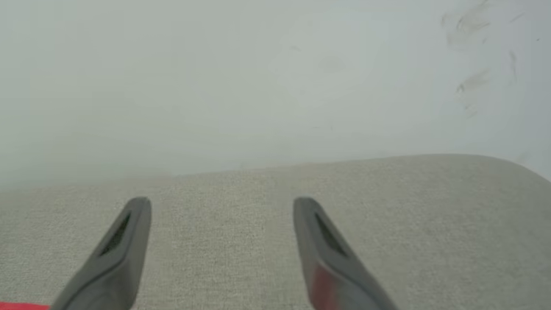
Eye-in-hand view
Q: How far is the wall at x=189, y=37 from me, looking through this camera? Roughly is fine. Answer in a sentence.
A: The wall at x=189, y=37 lies at roughly 52 cm from the camera.
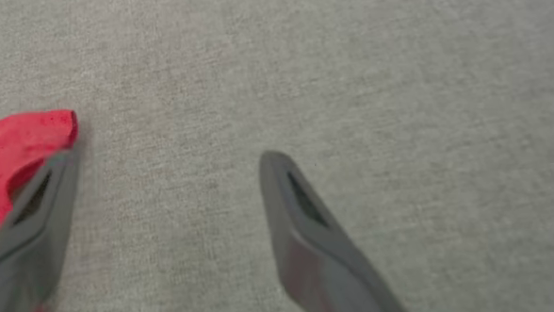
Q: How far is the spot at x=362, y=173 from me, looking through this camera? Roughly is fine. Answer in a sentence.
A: The spot at x=362, y=173 lies at roughly 16 cm from the camera.
